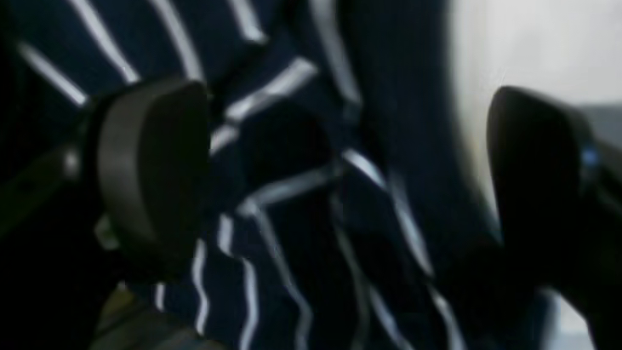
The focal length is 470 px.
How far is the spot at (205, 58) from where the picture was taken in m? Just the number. 0.151
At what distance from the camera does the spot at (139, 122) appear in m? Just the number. 0.075
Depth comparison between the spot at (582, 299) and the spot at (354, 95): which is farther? spot at (354, 95)
